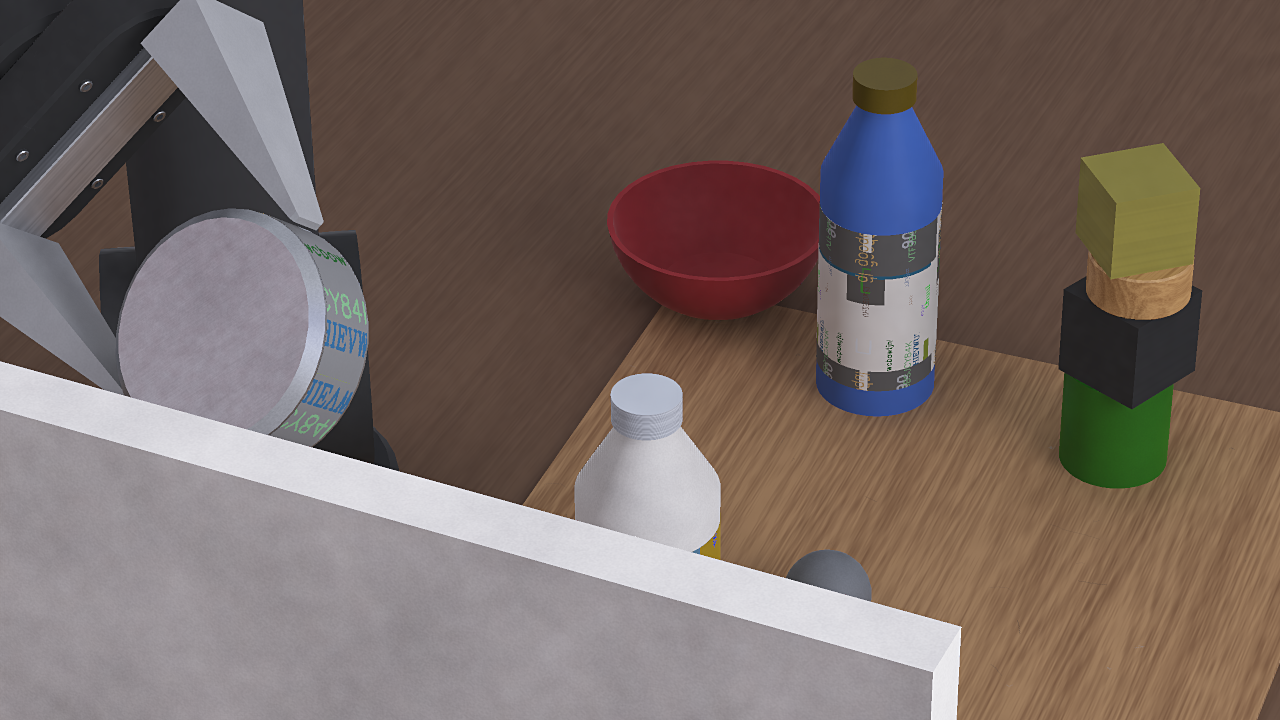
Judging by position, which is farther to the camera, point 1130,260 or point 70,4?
point 1130,260

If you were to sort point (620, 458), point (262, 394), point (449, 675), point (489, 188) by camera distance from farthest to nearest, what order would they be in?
point (489, 188) > point (620, 458) > point (262, 394) > point (449, 675)

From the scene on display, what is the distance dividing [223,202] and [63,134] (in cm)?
27.7

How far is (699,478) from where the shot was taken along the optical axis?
155.8 centimetres

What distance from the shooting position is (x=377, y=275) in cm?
191.4

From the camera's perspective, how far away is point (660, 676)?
97.8 cm

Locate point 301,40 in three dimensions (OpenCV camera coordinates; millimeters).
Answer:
(-143, -135, 1560)

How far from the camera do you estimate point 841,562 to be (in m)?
1.645

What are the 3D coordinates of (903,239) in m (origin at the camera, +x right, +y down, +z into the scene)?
(0.124, -0.057, 1.746)

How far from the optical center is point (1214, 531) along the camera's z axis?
1725mm

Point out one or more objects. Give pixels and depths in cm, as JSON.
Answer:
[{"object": "cube", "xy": [1126, 347], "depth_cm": 169.8}, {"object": "bowl", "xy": [716, 236], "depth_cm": 191.7}]

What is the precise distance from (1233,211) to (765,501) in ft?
1.180

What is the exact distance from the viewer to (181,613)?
1.046 meters

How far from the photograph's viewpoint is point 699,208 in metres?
1.917

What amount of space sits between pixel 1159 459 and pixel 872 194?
18.7cm

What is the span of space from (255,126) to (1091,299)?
1.847ft

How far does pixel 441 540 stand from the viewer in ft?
3.235

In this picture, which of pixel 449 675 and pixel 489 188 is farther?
pixel 489 188
